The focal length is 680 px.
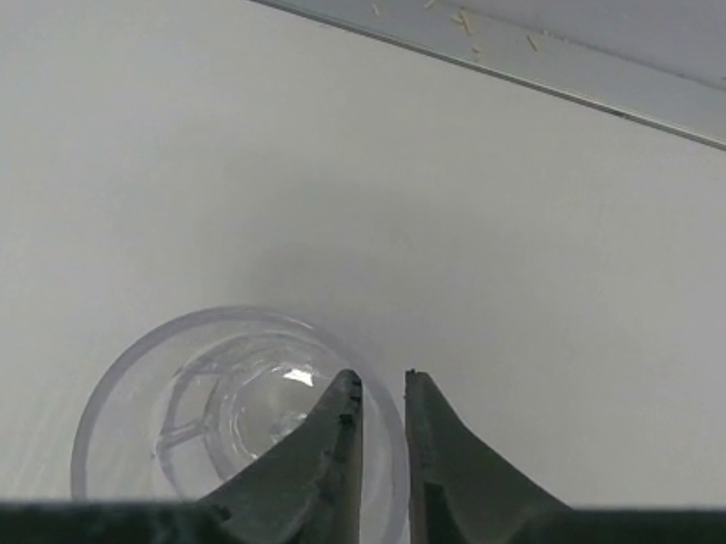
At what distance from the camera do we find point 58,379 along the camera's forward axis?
0.674 feet

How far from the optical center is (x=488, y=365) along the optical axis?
20.3cm

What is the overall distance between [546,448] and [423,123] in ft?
0.360

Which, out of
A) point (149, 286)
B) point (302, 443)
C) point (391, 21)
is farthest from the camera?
point (391, 21)

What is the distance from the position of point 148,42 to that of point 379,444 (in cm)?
15.4

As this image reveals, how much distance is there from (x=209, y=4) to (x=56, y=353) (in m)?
0.127

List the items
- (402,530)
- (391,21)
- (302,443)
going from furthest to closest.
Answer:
1. (391,21)
2. (402,530)
3. (302,443)

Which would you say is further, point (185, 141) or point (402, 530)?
point (185, 141)

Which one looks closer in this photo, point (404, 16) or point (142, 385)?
point (142, 385)

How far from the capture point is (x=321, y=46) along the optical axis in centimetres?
23.5

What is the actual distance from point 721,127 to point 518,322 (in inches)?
4.08

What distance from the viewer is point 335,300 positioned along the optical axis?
0.688ft

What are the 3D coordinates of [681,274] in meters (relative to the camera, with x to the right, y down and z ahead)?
(0.100, 0.001, 0.209)

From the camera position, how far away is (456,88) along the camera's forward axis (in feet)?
0.750

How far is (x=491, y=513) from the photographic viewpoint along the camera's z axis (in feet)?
0.239

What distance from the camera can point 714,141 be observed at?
226mm

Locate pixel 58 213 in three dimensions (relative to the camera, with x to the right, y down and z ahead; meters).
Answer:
(-0.096, -0.018, 0.220)

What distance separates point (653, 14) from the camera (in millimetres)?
227

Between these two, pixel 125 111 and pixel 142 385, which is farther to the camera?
pixel 125 111

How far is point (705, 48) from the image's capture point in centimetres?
23.0

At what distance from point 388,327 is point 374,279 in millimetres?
16

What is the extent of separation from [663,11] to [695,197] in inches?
2.48

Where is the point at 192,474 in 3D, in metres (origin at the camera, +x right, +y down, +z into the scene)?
(-0.050, 0.059, 0.199)
